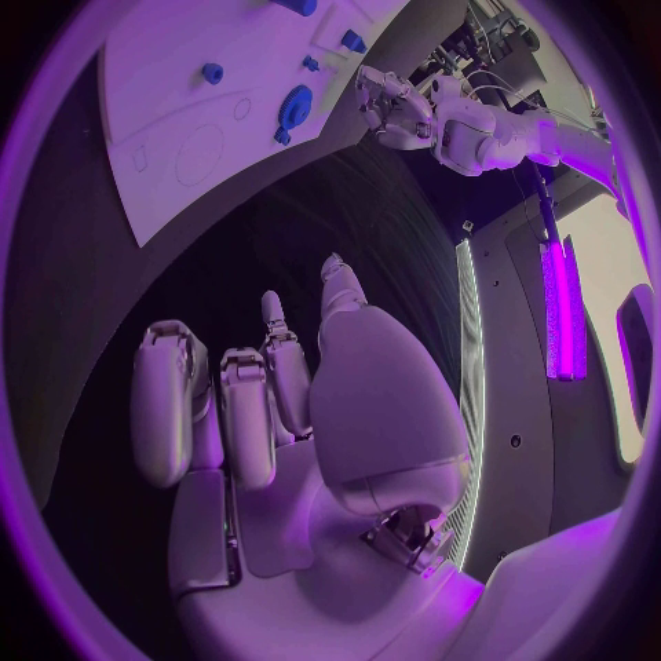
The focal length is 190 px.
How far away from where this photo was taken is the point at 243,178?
9.66 inches

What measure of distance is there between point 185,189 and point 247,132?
0.313 ft

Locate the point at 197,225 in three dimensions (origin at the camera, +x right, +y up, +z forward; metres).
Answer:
(-0.192, 0.126, 0.222)

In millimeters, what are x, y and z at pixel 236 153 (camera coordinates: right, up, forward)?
(-119, 188, 186)

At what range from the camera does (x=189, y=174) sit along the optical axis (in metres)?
0.143

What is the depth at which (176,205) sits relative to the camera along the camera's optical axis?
0.518 ft

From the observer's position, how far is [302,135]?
0.288m

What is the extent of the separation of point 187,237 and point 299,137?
0.254 meters

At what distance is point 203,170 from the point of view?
0.518ft

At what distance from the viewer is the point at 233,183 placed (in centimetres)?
23.4

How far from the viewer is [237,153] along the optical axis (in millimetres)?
188

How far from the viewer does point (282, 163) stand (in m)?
0.321

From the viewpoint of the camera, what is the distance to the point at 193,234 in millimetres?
227

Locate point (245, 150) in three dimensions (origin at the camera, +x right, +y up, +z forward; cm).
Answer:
(-11.1, 19.9, 19.7)
